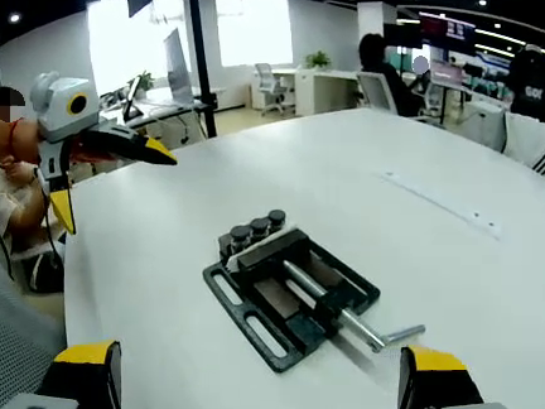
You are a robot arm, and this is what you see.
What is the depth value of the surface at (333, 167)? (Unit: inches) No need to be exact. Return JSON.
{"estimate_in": 22}
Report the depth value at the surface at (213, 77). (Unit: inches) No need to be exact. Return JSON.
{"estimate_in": 163}
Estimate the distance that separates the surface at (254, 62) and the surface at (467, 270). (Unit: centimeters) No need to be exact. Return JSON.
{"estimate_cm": 493}
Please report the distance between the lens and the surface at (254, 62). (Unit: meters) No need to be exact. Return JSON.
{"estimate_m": 4.38}
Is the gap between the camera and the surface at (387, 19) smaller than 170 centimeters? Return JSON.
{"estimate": false}
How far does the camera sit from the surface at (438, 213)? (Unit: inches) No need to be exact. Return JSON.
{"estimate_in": 15}
